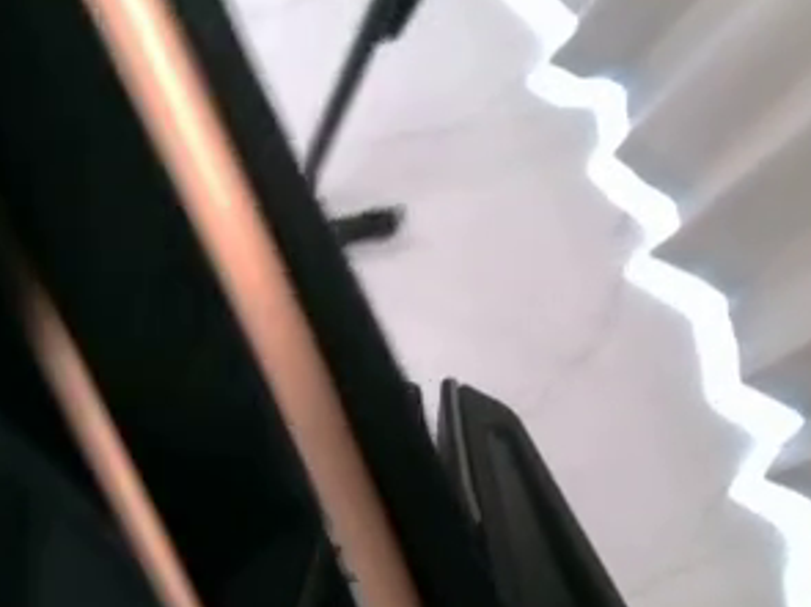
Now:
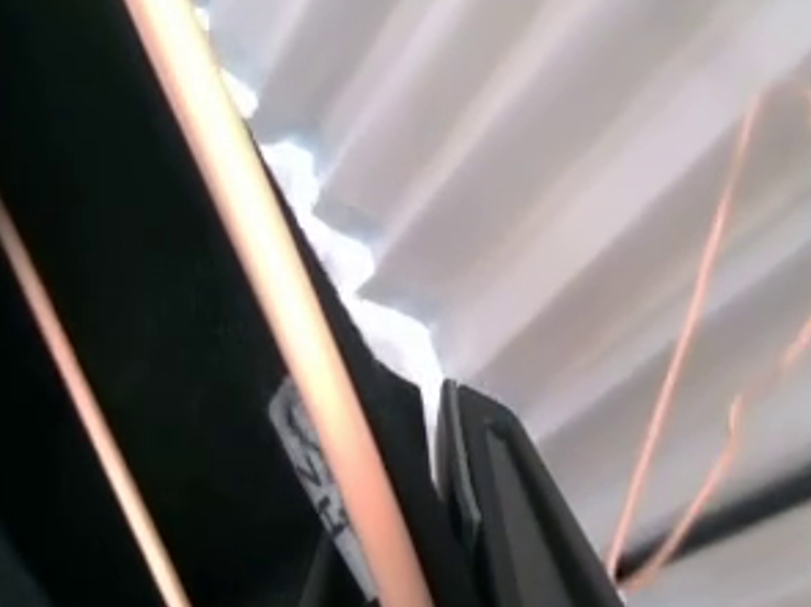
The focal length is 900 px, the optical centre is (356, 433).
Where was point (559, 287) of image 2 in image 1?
out of view
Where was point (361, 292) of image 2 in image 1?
[659, 250]
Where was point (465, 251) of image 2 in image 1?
[805, 219]
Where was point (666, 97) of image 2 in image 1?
out of view
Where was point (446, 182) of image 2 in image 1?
[798, 138]
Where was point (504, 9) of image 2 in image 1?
out of view
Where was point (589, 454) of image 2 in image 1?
out of view
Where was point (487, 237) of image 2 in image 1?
out of view
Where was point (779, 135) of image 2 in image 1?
out of view
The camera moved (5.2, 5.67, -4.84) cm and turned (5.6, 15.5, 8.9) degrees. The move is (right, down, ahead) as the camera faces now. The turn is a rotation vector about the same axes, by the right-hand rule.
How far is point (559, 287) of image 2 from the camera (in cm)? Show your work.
Match in image 1: out of view, so can't triangulate
Estimated depth ≈ 133.0 cm
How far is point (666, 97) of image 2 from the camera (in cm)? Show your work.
Match in image 1: out of view, so can't triangulate
Estimated depth ≈ 110.1 cm
